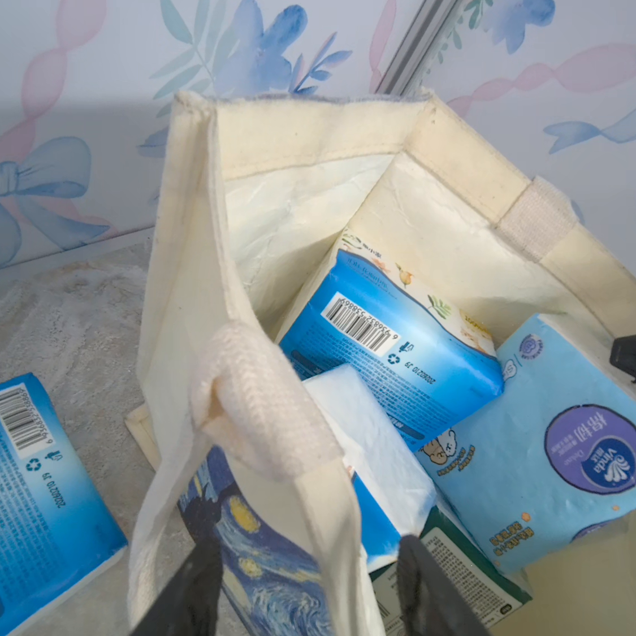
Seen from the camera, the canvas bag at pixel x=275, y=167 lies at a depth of fifteen centimetres.
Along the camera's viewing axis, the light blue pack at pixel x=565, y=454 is twenty-two centimetres out.
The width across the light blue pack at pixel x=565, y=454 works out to thirteen centimetres.
